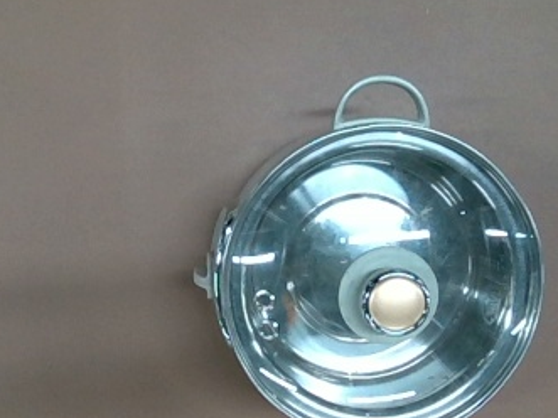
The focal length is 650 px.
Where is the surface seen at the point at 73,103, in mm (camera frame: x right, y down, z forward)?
(-188, -95, 600)

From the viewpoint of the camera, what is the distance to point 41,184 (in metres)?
0.602

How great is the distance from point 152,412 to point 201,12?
1.233 ft

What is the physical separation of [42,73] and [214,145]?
0.552 ft

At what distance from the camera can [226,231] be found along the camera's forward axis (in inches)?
19.97

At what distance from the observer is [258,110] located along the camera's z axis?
60.7 cm

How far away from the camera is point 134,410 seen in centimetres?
61.4

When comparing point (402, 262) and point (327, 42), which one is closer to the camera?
point (402, 262)

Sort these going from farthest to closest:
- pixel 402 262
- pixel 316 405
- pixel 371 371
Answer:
pixel 371 371
pixel 316 405
pixel 402 262

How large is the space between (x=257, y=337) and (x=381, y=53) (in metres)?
0.287

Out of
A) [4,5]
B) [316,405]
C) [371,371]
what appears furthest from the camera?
[4,5]

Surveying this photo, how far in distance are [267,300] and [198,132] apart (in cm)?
20.0

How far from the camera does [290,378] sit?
1.669 feet

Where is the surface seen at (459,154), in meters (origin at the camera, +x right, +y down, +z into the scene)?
(0.131, -0.039, 0.485)

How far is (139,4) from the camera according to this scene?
0.598m

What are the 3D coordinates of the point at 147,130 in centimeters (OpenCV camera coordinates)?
(-12.1, -7.1, 60.4)

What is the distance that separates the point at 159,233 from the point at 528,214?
0.321 meters

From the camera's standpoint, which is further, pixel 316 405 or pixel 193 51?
pixel 193 51

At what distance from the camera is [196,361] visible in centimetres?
61.4

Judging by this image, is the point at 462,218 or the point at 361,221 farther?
the point at 361,221

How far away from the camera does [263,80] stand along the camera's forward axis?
606mm

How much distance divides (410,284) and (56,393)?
1.217 feet

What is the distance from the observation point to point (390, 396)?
531mm
